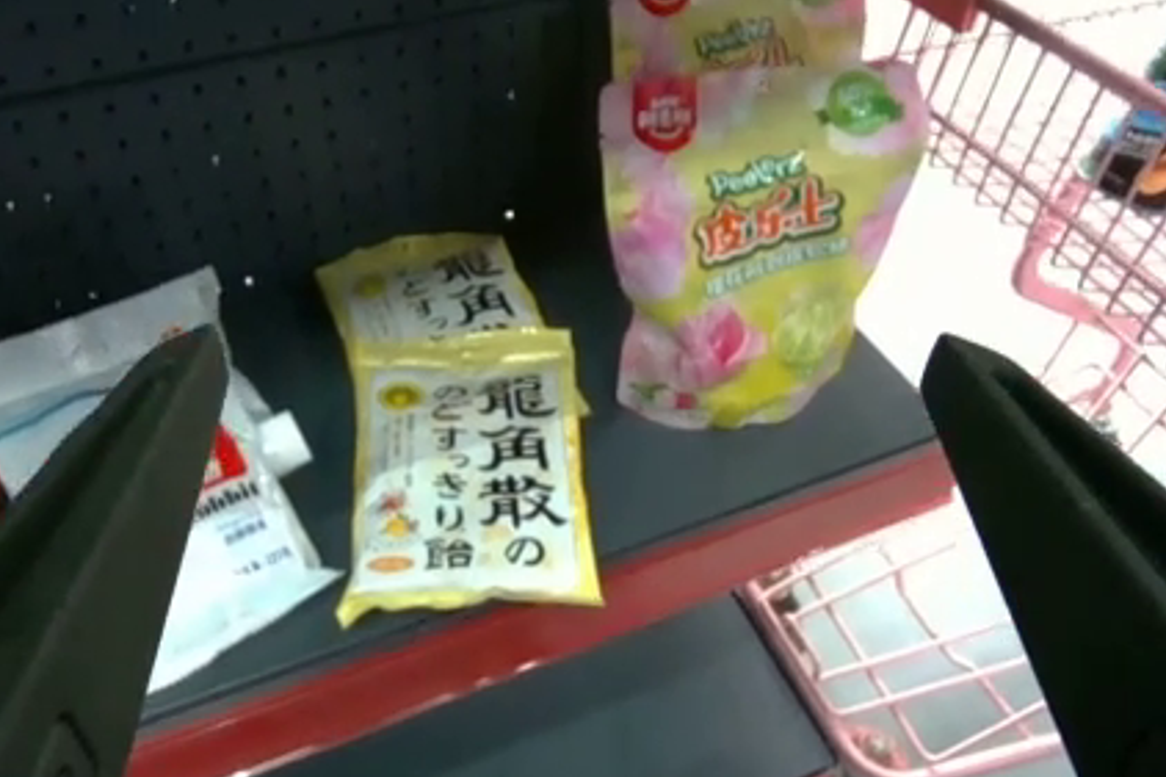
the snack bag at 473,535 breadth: 12.0 centimetres
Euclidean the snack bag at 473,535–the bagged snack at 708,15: 35.1 centimetres
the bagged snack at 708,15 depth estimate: 55.7 centimetres
